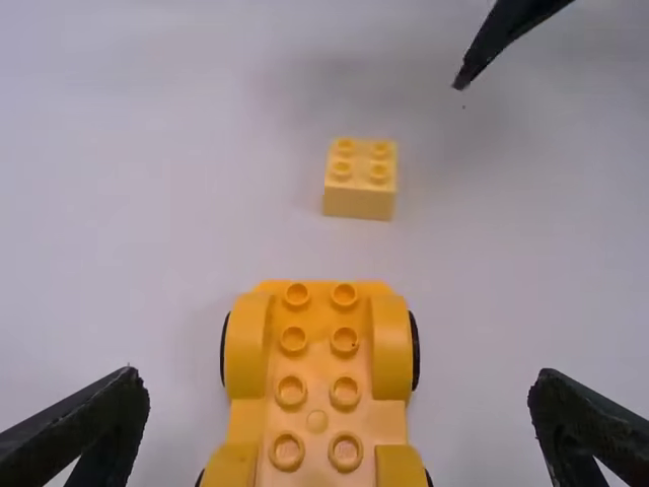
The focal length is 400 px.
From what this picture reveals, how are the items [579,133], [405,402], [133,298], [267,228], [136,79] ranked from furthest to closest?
[136,79], [579,133], [267,228], [133,298], [405,402]

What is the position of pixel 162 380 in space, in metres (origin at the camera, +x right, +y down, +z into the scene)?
(-0.061, 0.048, 0.140)

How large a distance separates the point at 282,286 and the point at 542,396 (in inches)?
3.34

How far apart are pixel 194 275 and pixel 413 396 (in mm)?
100

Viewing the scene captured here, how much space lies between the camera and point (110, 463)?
8.2 cm

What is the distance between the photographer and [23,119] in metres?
0.233

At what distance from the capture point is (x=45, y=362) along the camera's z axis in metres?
0.144

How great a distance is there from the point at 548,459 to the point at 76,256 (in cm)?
18.7

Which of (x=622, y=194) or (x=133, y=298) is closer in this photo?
(x=133, y=298)

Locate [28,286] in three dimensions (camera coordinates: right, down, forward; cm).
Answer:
(-12.7, 1.6, 16.3)

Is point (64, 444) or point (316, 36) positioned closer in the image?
point (64, 444)

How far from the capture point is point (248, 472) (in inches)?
3.87

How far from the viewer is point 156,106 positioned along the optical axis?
0.795 feet

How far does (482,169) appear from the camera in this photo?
208mm

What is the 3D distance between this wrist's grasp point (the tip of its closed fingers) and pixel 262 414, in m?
0.031

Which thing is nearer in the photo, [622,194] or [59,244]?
[59,244]

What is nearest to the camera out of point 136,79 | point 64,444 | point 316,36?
point 64,444

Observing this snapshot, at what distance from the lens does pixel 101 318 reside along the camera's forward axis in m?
0.155

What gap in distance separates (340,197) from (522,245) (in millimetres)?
85

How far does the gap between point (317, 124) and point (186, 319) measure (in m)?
0.135

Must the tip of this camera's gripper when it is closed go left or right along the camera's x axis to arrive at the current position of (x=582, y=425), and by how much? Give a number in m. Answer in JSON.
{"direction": "right", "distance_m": 0.047}

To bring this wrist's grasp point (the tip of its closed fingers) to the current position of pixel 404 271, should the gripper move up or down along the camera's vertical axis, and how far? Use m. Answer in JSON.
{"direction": "up", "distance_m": 0.024}

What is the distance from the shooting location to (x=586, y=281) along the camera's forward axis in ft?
0.547

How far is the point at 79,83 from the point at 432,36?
0.252 m

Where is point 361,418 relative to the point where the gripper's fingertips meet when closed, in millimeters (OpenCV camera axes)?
(8, 15, 19)

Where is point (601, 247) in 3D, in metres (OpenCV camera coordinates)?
(0.122, 0.000, 0.178)

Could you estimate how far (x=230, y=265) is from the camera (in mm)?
171
